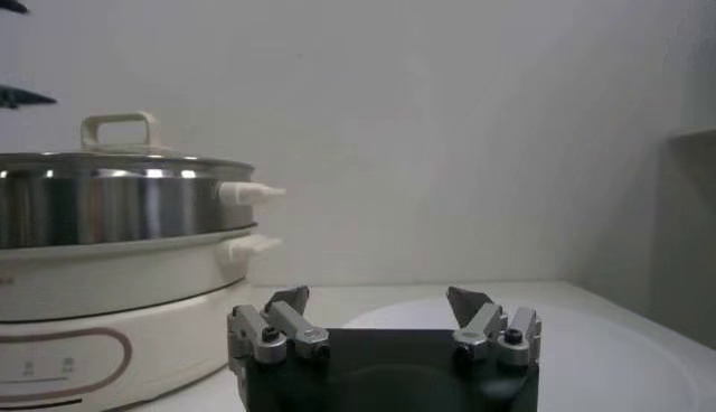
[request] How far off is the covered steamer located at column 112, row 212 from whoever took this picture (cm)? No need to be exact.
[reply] 29 cm
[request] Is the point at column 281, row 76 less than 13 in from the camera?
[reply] no
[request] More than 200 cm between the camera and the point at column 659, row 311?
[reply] no
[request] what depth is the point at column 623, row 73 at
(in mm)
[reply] 715 mm
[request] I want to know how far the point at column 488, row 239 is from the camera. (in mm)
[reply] 736 mm
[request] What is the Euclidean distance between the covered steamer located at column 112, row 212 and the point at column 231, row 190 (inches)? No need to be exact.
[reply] 4 in
